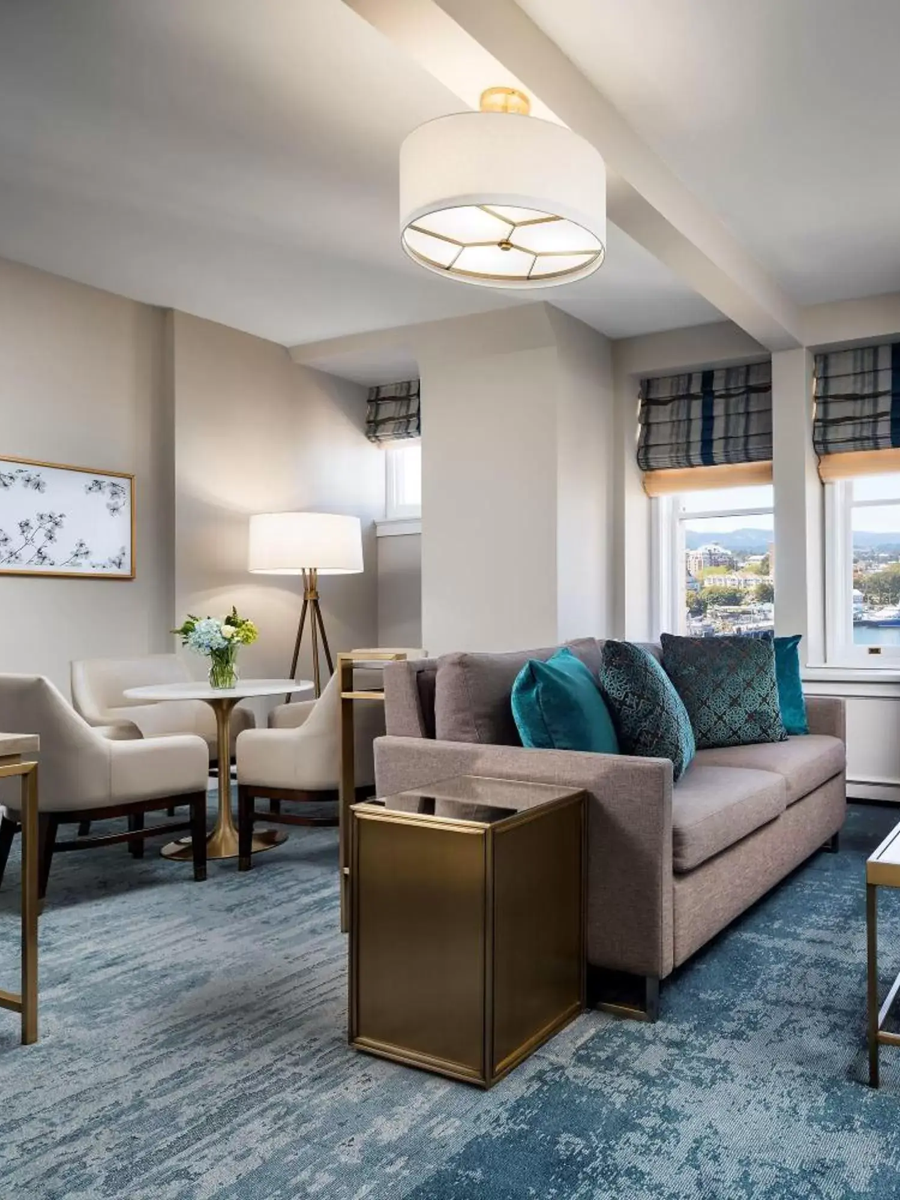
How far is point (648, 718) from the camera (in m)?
2.832
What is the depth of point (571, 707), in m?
2.627
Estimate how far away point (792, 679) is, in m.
3.918
